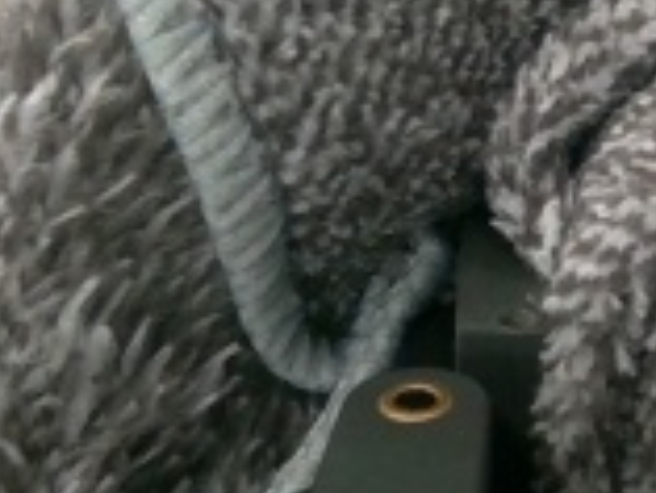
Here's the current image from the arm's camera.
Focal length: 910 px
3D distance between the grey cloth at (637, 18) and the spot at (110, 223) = 51 millimeters
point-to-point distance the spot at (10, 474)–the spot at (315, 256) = 34 millimeters
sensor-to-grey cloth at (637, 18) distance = 74 millimeters
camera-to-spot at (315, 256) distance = 93 millimeters
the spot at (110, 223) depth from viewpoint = 89 millimeters
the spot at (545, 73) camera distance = 80 millimeters
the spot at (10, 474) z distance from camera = 93 millimeters
